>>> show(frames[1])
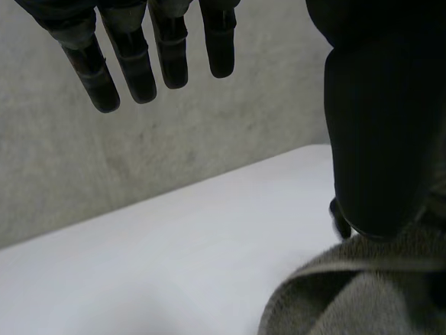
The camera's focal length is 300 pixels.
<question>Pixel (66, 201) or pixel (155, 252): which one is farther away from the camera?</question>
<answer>Pixel (66, 201).</answer>
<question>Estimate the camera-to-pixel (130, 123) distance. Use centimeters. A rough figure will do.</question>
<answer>Around 68 cm.</answer>
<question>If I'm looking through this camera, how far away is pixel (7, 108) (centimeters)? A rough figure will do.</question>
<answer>Around 56 cm.</answer>
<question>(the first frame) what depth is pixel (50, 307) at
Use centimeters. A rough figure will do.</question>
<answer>Around 37 cm.</answer>
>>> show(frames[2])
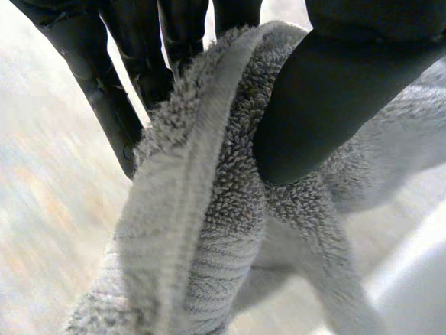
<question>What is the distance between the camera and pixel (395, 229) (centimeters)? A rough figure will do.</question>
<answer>Around 59 cm.</answer>
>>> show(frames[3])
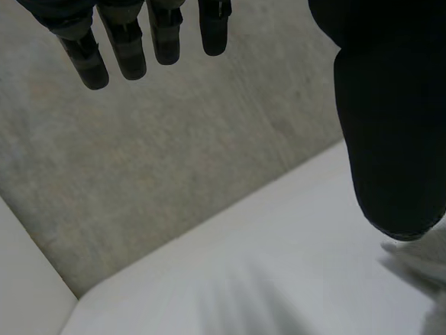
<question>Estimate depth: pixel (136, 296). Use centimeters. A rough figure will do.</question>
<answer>Around 51 cm.</answer>
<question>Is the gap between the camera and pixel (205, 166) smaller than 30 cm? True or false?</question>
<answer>False.</answer>
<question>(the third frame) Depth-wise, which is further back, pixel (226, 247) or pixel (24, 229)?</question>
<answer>Pixel (24, 229).</answer>
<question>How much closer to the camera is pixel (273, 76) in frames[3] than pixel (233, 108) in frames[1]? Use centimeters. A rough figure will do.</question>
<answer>14 cm.</answer>
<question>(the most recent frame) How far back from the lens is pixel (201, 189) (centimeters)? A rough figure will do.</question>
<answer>Around 69 cm.</answer>
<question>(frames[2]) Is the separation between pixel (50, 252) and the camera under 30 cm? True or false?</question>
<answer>False.</answer>
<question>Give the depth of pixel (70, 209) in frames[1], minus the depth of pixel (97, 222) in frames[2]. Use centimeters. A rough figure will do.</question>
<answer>14 cm.</answer>
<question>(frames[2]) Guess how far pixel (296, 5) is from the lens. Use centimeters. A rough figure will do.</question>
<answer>Around 68 cm.</answer>
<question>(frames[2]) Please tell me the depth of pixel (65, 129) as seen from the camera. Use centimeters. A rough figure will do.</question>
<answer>Around 54 cm.</answer>
